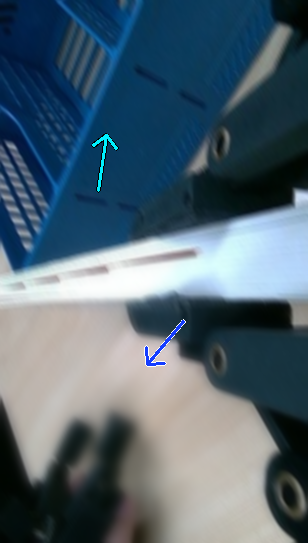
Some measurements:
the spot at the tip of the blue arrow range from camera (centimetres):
30
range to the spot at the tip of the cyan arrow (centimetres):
23
